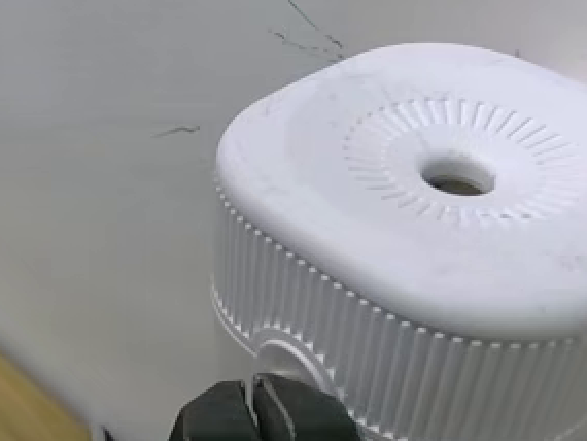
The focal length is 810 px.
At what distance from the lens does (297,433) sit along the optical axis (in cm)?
7.6

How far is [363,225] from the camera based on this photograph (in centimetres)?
10.2

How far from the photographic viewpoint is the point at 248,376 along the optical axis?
0.11 meters

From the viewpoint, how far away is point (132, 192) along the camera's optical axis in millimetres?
336

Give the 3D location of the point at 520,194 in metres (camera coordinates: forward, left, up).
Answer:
(0.108, -0.029, 0.003)

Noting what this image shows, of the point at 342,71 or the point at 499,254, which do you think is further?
the point at 342,71

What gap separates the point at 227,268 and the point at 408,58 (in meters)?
0.05

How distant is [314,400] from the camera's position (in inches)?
3.28

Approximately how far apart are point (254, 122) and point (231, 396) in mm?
46

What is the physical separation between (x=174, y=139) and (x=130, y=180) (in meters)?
0.04

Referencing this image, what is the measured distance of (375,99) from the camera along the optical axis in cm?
12.6

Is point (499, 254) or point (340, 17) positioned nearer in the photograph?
point (499, 254)

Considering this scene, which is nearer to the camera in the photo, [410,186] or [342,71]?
[410,186]

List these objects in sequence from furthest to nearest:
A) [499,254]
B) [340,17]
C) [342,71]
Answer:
[340,17] → [342,71] → [499,254]

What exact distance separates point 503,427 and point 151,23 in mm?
220

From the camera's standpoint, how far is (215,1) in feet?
0.84

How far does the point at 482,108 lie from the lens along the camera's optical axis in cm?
12.3

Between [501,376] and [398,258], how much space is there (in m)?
0.02

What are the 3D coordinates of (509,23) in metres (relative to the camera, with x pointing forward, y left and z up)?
(0.167, -0.041, 0.037)

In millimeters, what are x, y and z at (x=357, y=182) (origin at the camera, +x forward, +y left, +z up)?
(110, -8, 5)

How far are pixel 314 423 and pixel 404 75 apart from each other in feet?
0.23

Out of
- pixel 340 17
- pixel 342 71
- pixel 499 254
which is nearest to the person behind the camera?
pixel 499 254

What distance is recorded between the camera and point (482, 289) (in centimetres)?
9.4
